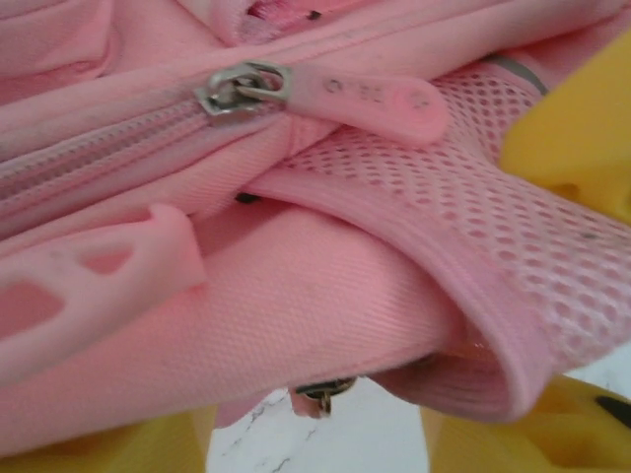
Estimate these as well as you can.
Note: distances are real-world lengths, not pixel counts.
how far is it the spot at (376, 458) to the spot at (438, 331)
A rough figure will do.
Around 142 millimetres
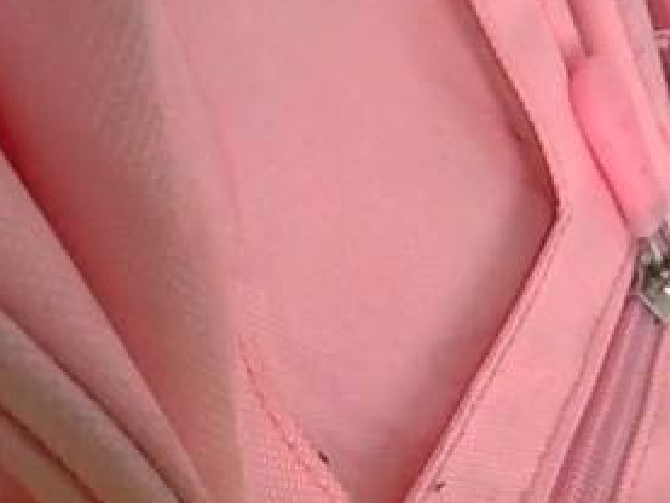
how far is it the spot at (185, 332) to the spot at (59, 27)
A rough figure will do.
Around 28 millimetres
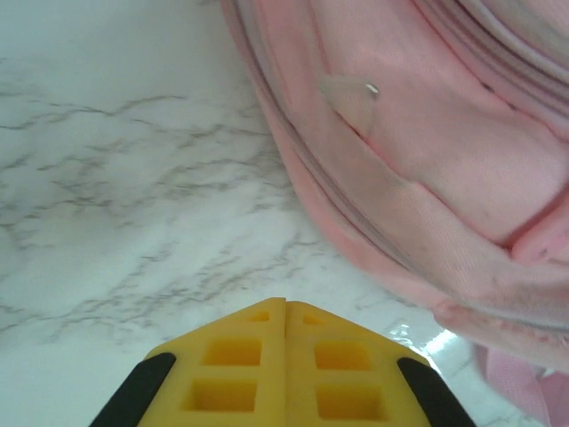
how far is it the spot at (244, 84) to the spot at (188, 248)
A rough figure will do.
Around 86 millimetres
